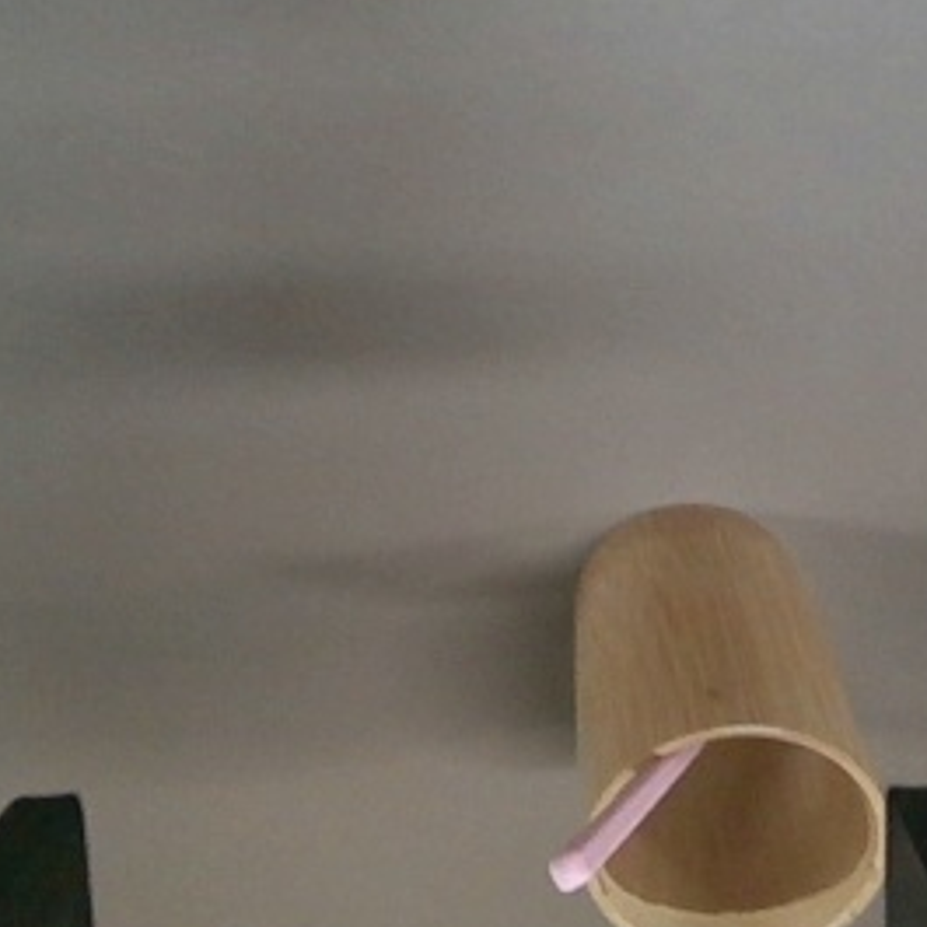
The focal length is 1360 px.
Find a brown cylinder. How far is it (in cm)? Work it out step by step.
Position in the image: (701, 641)
Endpoints: (582, 747), (851, 722)
Size in pixels = √((851 − 582)² + (747 − 722)²) = 270 px
True size ≈ 7.4 cm
Distance from the camera = focal length × true size ÷ size in pixels = 1360 × 7.4 ÷ 270 = 37.3 cm
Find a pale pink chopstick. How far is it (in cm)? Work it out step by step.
Position in the image: (610, 830)
Endpoints: (556, 885), (694, 741)
Size in pixels = √((694 − 556)² + (885 − 741)²) = 199 px
True size ≈ 5.1 cm
Distance from the camera = focal length × true size ÷ size in pixels = 1360 × 5.1 ÷ 199 = 34.9 cm
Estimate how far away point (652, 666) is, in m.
0.379
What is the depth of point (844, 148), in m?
0.423
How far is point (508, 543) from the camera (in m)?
0.466
